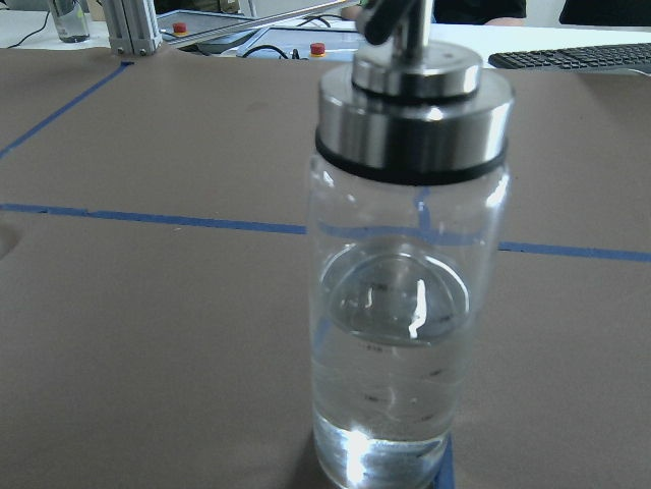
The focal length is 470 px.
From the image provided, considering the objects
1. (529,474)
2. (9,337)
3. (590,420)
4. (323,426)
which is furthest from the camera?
(9,337)

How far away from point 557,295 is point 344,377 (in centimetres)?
19.8

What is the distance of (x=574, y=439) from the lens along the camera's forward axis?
221 mm

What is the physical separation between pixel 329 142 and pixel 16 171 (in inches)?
16.07

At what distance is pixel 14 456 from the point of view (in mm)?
212

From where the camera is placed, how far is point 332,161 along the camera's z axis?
12.3 centimetres

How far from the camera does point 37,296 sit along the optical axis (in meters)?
0.29

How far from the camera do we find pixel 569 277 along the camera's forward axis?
31.2 cm

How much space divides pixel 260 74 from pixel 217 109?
0.12 metres

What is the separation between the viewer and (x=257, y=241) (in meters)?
0.34

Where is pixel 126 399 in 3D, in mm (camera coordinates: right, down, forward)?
(-100, 79, 236)

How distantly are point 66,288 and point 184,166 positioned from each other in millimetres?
166

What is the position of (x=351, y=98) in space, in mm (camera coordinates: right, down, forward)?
(6, -35, 114)

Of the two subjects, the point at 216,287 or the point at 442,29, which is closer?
the point at 216,287

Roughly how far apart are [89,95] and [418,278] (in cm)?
56.4

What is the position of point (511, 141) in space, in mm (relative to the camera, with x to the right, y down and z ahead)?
(185, -102, 473)

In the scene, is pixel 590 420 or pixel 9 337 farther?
pixel 9 337

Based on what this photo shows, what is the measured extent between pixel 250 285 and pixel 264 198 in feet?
0.34

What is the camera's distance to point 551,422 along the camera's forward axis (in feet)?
0.75

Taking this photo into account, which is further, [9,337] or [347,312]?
[9,337]

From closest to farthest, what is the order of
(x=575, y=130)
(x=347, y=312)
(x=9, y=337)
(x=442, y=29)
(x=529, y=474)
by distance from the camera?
(x=347, y=312) → (x=529, y=474) → (x=9, y=337) → (x=575, y=130) → (x=442, y=29)

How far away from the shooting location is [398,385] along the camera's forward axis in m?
0.15

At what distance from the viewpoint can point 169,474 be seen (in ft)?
0.68
